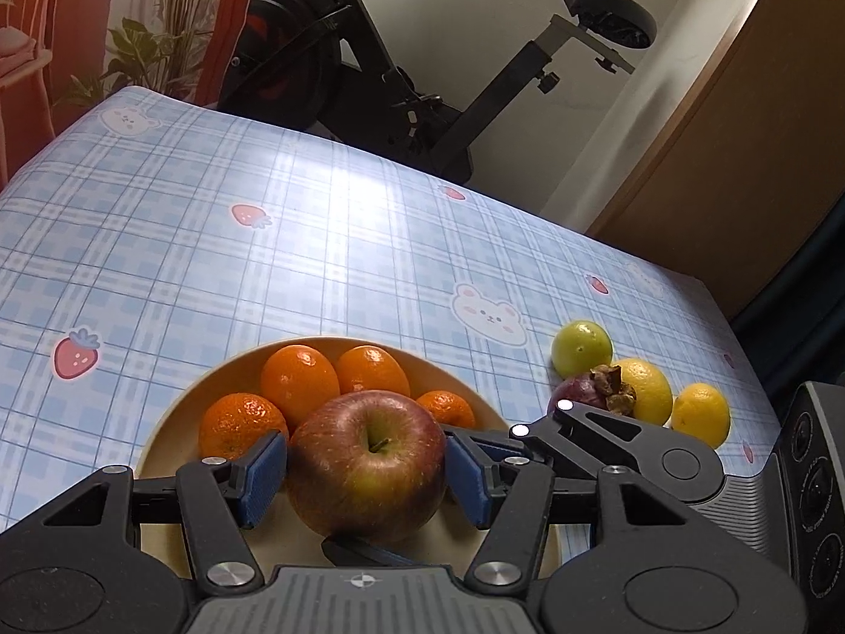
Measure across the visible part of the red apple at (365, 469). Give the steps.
Actual span ≈ 5.2 cm
Edges: (360, 536), (373, 389)
Apparent span = √((373 - 360)² + (536 - 389)²) = 148 px
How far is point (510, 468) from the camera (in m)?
0.10
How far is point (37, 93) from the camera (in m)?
0.50
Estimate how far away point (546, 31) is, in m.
0.72
